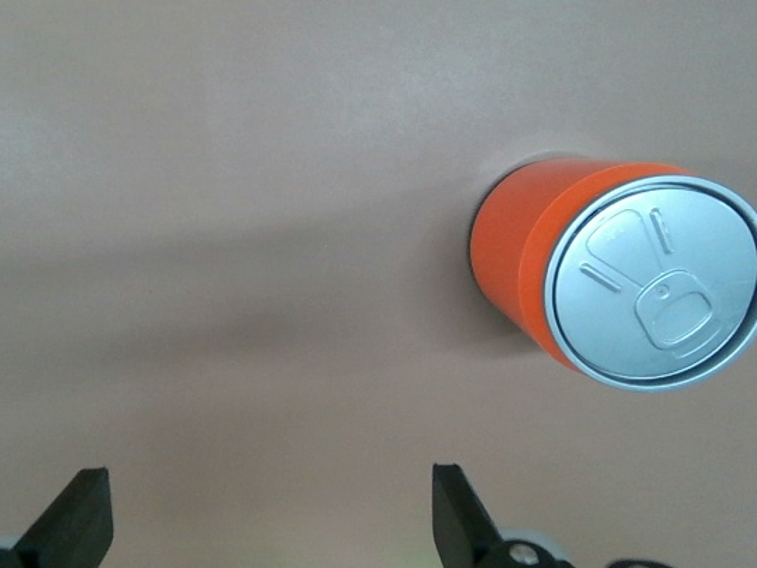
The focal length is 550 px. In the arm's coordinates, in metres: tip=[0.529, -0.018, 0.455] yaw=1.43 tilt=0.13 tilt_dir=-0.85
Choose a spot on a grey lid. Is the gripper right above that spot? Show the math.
Grey lid: at (600, 281)
Where the gripper would land: (328, 241)
Offset right in the image ≈ 0.208 m
Offset up in the image ≈ 0.001 m
Image right, in the arm's axes = (cos(yaw), sin(yaw)) = (cos(1.43), sin(1.43)) = (0.140, 0.990)
Image up, in the arm's axes = (-sin(yaw), cos(yaw)) = (-0.990, 0.140)
Move = offset right · image right + offset up · image up = 0.208 · (0.140, 0.990) + 0.001 · (-0.990, 0.140) = (0.028, 0.206) m
New position = tip + move = (0.529, -0.018) + (0.028, 0.206) = (0.557, 0.188) m
Distance to move = √(0.028² + 0.206²) = 0.208 m
Lined up (within 0.02 m)? 0.208 ≥ 0.02, so no
